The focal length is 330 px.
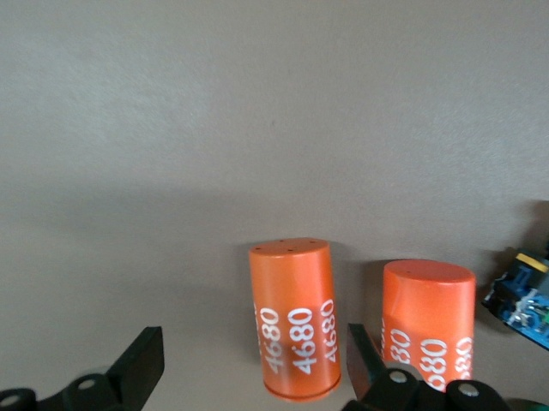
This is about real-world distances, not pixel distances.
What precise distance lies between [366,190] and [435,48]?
8.9cm

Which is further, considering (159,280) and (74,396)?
(159,280)

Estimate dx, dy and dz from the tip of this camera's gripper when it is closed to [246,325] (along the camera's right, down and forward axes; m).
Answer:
(-0.009, 0.013, 0.048)

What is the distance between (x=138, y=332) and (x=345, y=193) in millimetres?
162

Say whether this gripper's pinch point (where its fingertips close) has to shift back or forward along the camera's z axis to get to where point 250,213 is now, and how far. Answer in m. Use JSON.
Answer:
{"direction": "forward", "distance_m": 0.041}

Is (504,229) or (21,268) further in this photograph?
(21,268)

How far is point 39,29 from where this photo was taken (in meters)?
0.21

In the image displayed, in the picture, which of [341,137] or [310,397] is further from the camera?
[341,137]

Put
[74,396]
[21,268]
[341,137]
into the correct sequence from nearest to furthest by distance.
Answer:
[74,396], [341,137], [21,268]

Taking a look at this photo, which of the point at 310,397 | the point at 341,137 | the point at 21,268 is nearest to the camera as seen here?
the point at 310,397

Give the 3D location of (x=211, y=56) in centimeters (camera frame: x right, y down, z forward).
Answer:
(-4.0, -9.2, 19.9)

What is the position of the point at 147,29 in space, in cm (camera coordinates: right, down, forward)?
(-7.9, -11.0, 20.1)

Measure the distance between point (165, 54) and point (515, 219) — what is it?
9.05 inches

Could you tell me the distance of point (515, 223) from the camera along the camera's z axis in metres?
0.19

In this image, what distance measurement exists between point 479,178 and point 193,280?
18.3 centimetres

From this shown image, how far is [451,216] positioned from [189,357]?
18.7cm

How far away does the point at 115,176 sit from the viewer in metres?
0.21

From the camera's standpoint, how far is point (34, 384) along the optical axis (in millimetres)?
230

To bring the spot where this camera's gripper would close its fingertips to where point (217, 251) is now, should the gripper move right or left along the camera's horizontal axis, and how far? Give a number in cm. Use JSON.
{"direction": "left", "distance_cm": 2.7}

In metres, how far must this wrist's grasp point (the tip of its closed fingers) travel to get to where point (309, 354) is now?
0.03

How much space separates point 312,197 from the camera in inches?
7.92

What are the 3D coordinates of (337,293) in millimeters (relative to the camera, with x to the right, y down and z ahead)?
(37, 52, 206)

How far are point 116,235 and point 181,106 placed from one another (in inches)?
3.67

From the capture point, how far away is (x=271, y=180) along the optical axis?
20.2cm

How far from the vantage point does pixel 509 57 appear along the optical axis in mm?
183

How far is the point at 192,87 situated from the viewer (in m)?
0.20

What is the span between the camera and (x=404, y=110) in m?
0.19
